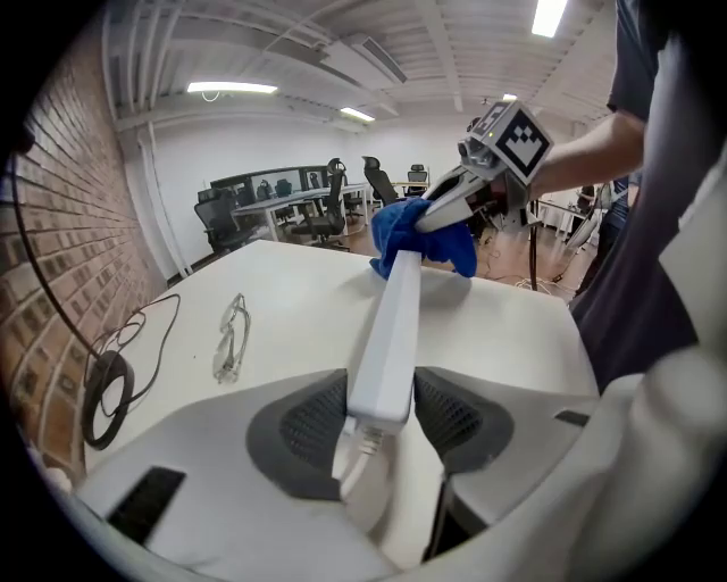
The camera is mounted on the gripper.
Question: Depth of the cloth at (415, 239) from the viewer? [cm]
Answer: 22.6 cm.

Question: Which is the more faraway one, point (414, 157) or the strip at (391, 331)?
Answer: Point (414, 157).

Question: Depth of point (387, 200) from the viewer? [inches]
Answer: 69.4 in.

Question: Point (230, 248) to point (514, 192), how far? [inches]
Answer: 107.1 in.

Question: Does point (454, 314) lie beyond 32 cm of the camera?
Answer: Nope.

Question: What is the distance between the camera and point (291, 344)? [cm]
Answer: 17.1 cm.

